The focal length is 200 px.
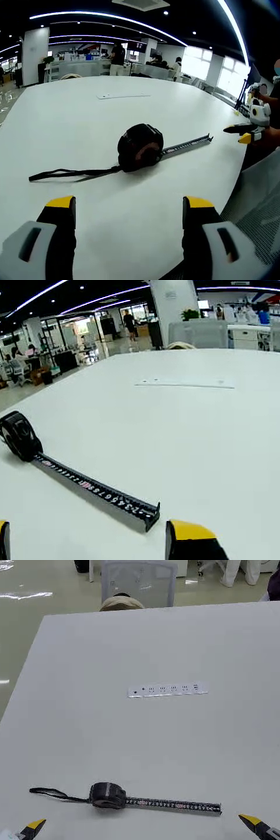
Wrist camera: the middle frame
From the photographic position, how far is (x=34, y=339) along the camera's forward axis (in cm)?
481.5

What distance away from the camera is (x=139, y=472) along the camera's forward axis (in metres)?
0.265

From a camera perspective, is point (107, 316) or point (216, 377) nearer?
point (216, 377)

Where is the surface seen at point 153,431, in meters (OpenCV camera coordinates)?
(0.023, 0.020, 0.353)

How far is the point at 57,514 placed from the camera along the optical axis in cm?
20.7

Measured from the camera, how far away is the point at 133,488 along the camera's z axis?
239 millimetres

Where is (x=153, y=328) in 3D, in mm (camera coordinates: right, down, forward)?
(459, -2461, 5149)

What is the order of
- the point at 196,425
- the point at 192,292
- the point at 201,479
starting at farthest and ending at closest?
the point at 192,292, the point at 196,425, the point at 201,479

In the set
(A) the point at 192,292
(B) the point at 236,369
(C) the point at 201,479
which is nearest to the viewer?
(C) the point at 201,479

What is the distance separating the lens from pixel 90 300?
509.2 cm

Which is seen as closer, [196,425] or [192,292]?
[196,425]

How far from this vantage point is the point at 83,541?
174 mm

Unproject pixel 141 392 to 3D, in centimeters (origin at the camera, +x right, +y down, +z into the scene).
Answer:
(0.5, -7.2, 53.9)

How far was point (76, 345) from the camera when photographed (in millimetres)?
5121

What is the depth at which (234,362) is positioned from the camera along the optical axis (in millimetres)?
698

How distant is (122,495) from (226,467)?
14.2 cm

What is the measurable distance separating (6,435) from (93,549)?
276 millimetres

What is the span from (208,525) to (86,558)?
0.409 feet

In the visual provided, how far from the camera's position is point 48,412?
0.521 meters

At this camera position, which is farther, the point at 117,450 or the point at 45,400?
the point at 45,400

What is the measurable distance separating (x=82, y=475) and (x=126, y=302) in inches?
241.83

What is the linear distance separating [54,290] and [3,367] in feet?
8.380

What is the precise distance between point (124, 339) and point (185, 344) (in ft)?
15.484
